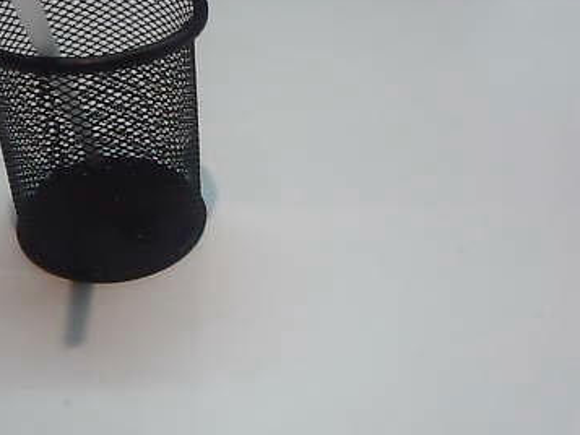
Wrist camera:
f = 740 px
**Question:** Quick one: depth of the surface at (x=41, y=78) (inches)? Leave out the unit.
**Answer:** 9.5

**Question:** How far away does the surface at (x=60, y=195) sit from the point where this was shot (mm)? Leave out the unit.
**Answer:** 280

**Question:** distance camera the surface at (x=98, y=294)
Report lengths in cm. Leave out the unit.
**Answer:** 28.9

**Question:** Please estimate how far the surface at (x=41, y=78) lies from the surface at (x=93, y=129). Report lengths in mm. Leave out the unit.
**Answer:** 26

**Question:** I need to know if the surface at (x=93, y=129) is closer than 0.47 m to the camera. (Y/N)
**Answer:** Y

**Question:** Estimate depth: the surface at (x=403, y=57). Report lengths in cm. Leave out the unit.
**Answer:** 46.8

